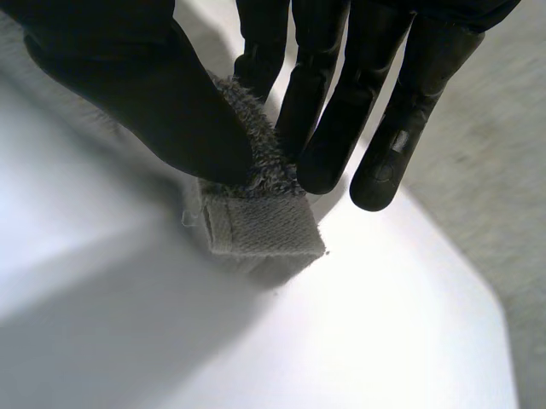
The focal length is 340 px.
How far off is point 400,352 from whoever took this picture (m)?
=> 0.298m
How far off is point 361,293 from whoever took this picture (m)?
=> 0.309m
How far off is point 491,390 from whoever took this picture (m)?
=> 0.377m
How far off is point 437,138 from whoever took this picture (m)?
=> 0.571m
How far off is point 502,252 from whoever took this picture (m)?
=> 0.566m
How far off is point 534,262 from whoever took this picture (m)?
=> 0.548m
